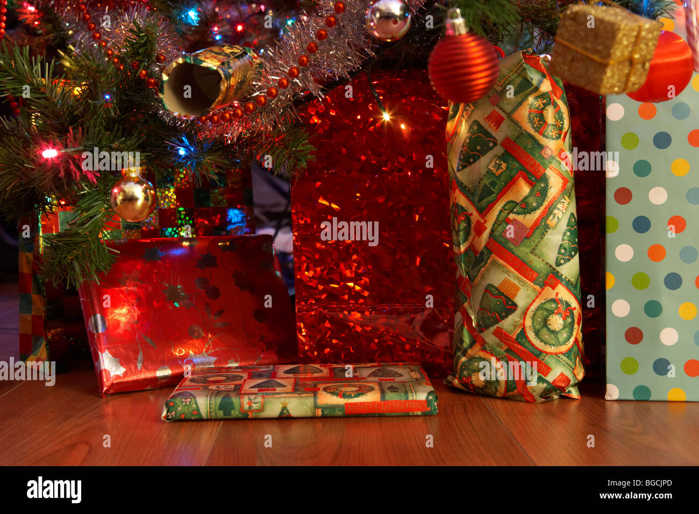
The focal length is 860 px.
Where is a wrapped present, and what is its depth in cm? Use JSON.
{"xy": [516, 237], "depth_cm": 87.2}
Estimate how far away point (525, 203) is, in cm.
87.0
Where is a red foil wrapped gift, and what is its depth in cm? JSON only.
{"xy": [388, 200], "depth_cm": 99.6}
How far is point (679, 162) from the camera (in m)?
0.877
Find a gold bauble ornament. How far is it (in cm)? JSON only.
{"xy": [133, 197], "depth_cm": 80.8}
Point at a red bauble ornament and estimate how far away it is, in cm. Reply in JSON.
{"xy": [462, 63], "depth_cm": 69.8}
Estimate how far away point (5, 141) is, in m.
0.871
